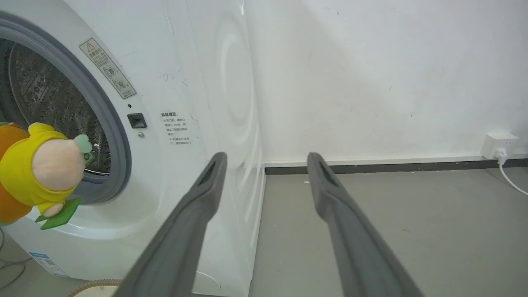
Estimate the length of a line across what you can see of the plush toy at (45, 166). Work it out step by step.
Physical span: about 13.2 cm
Edges: (45, 124), (45, 216)
Span in pixels = 216 - 124 = 92 px
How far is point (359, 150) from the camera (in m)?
0.814
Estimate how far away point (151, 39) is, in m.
0.215
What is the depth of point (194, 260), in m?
0.068
